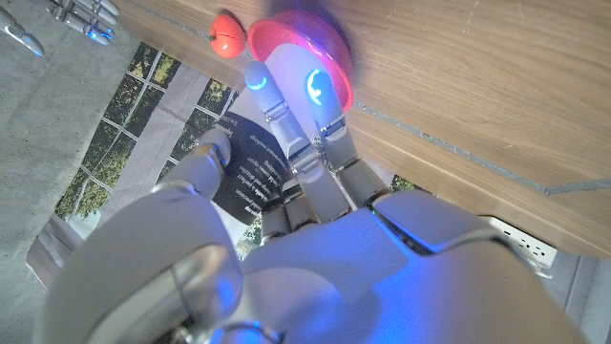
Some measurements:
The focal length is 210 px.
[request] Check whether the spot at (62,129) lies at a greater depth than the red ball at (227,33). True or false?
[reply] true
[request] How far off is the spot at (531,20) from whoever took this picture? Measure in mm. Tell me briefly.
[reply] About 156 millimeters.
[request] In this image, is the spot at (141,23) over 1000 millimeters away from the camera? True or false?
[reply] false
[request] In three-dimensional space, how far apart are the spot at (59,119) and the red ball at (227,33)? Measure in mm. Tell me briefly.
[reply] Just about 830 millimeters.
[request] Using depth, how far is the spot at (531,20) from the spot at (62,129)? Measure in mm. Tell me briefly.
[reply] 1187 millimeters or so.
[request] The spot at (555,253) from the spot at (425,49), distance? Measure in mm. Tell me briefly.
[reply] Around 562 millimeters, point to point.
